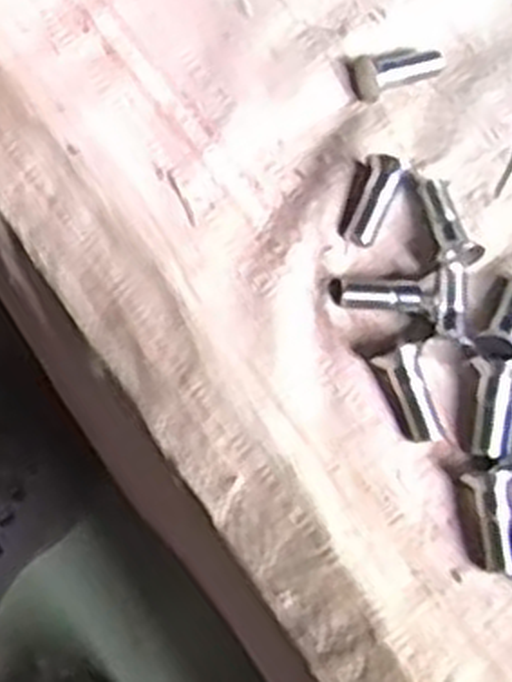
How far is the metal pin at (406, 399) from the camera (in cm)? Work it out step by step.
Edges: (399, 344), (424, 443)
Physical size: about 3.7 cm
Size in pixels = sqrt((424 - 399)^2 + (443 - 344)^2) = 102 px
Focal length: about 1100 px
Depth = focal length * physical size / size in pixels = 1100 * 3.7 / 102 = 39.9 cm
